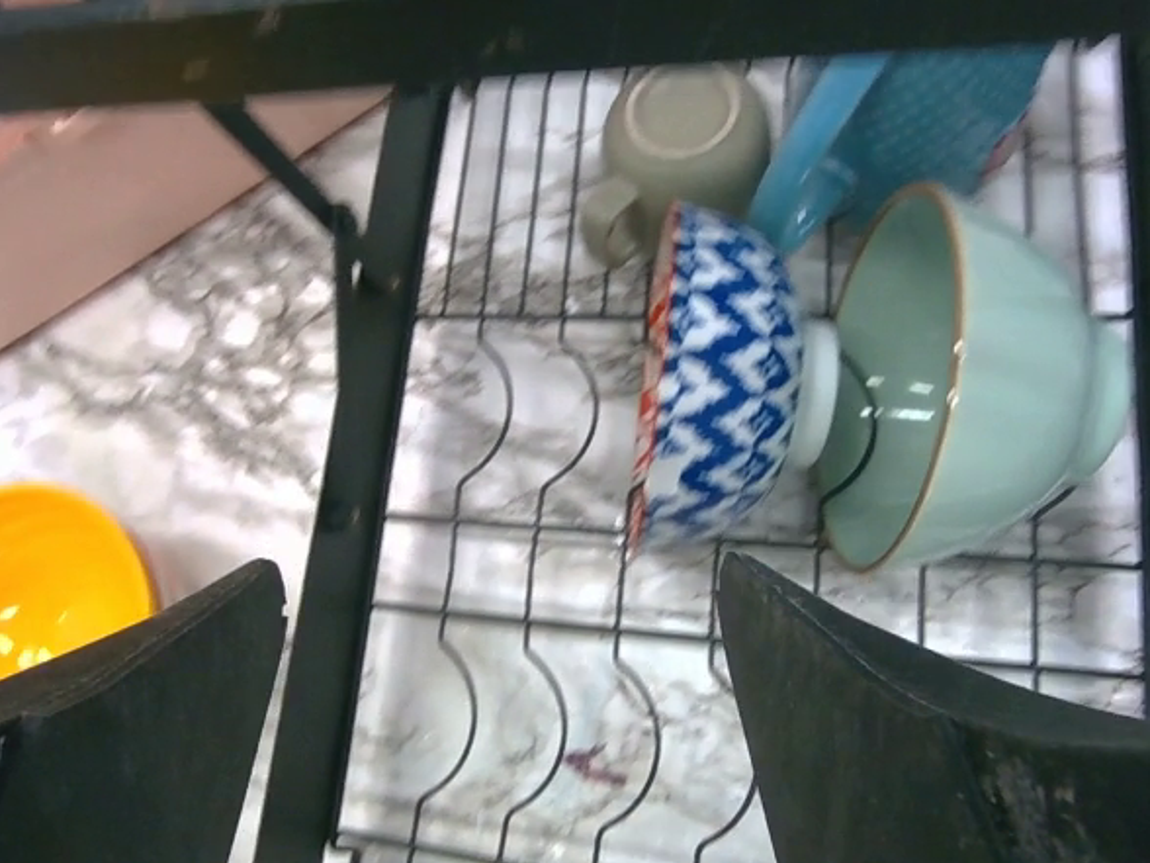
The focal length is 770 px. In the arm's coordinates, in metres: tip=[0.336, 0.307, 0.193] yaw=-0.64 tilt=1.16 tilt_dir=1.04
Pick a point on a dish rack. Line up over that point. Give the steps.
Dish rack: pixel (513, 758)
Spot straight below the gripper: (621, 633)
Error right in the picture ≈ -0.046 m
Error up in the picture ≈ -0.048 m
Picture right, in the arm's axes = (cos(yaw), sin(yaw)) = (cos(-0.64), sin(-0.64)) = (0.802, -0.597)
Picture up, in the arm's axes = (-sin(yaw), cos(yaw)) = (0.597, 0.802)
Move = error right × picture right + error up × picture up = -0.046 × (0.802, -0.597) + (-0.048) × (0.597, 0.802) = (-0.066, -0.011) m
Target = tip + move = (0.336, 0.307) + (-0.066, -0.011) = (0.270, 0.296) m
Distance to move = √((-0.066)² + (-0.011)²) = 0.067 m
Lined up already (within 0.02 m)? 0.067 ≥ 0.02, so no
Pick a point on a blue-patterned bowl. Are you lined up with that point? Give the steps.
Blue-patterned bowl: pixel (734, 409)
Spot straight below the gripper: (621, 633)
Error right in the picture ≈ 0.049 m
Error up in the picture ≈ 0.050 m
Picture right, in the arm's axes = (cos(yaw), sin(yaw)) = (cos(-0.64), sin(-0.64)) = (0.802, -0.597)
Picture up, in the arm's axes = (-sin(yaw), cos(yaw)) = (0.597, 0.802)
Move = error right × picture right + error up × picture up = 0.049 × (0.802, -0.597) + 0.050 × (0.597, 0.802) = (0.069, 0.011) m
Target = tip + move = (0.336, 0.307) + (0.069, 0.011) = (0.405, 0.318) m
Distance to move = √(0.069² + 0.011²) = 0.070 m
Lined up (within 0.02 m)? 0.070 ≥ 0.02, so no
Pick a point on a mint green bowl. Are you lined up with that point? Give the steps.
Mint green bowl: pixel (1000, 386)
Spot straight below the gripper: (621, 633)
Error right in the picture ≈ 0.112 m
Error up in the picture ≈ 0.047 m
Picture right, in the arm's axes = (cos(yaw), sin(yaw)) = (cos(-0.64), sin(-0.64)) = (0.802, -0.597)
Picture up, in the arm's axes = (-sin(yaw), cos(yaw)) = (0.597, 0.802)
Move = error right × picture right + error up × picture up = 0.112 × (0.802, -0.597) + 0.047 × (0.597, 0.802) = (0.118, -0.029) m
Target = tip + move = (0.336, 0.307) + (0.118, -0.029) = (0.454, 0.278) m
Distance to move = √(0.118² + (-0.029)²) = 0.122 m
Lined up (within 0.02 m)? 0.122 ≥ 0.02, so no
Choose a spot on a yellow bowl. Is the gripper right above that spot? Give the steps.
Yellow bowl: pixel (26, 572)
Spot straight below the gripper: (621, 633)
Error right in the picture ≈ -0.251 m
Error up in the picture ≈ 0.030 m
Picture right, in the arm's axes = (cos(yaw), sin(yaw)) = (cos(-0.64), sin(-0.64)) = (0.802, -0.597)
Picture up, in the arm's axes = (-sin(yaw), cos(yaw)) = (0.597, 0.802)
Move = error right × picture right + error up × picture up = -0.251 × (0.802, -0.597) + 0.030 × (0.597, 0.802) = (-0.183, 0.174) m
Target = tip + move = (0.336, 0.307) + (-0.183, 0.174) = (0.153, 0.481) m
Distance to move = √((-0.183)² + 0.174²) = 0.253 m
Lined up (within 0.02 m)? 0.253 ≥ 0.02, so no
